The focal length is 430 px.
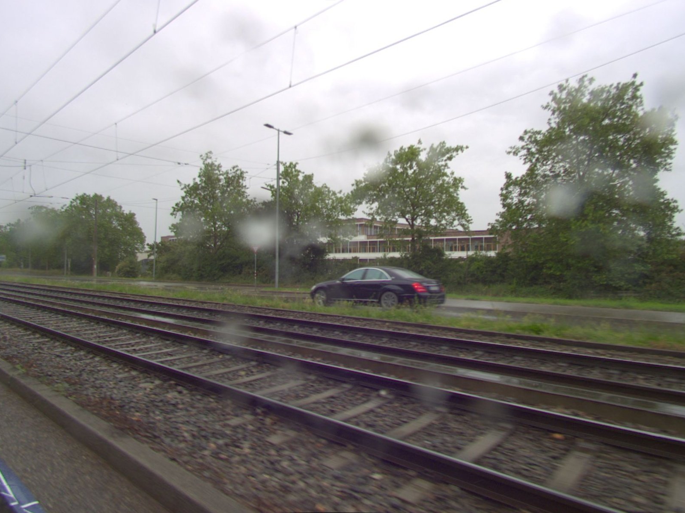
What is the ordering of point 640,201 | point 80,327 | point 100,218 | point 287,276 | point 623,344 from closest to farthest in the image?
point 623,344 < point 80,327 < point 640,201 < point 287,276 < point 100,218

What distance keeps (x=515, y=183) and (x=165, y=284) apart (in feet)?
130

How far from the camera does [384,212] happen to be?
1221 inches

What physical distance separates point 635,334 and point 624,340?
269mm

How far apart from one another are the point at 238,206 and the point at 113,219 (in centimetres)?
4304

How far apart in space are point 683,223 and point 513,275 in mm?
12239

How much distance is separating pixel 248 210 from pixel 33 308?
28.6m

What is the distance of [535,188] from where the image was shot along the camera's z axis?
97.7 ft

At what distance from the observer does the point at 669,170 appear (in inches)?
1063

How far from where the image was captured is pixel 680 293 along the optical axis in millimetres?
24519

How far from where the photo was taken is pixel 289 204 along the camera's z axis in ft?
134

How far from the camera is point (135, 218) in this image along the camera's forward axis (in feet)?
252

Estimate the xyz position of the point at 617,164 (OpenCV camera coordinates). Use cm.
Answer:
(1624, -531, 2563)

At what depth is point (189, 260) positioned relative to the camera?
51559 millimetres

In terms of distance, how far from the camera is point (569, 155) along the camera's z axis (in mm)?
26385

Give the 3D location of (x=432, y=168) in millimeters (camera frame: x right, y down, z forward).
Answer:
(6736, -6431, 32076)

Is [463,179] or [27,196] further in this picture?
[463,179]

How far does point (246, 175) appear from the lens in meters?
45.5

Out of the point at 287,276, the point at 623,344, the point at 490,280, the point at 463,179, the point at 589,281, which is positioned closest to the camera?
the point at 623,344

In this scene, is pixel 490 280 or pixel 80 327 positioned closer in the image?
pixel 80 327

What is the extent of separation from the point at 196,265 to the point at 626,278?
129 feet

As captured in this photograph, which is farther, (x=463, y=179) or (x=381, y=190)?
(x=463, y=179)

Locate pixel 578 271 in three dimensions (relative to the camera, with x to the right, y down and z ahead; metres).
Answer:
(14.84, 0.91, 27.25)
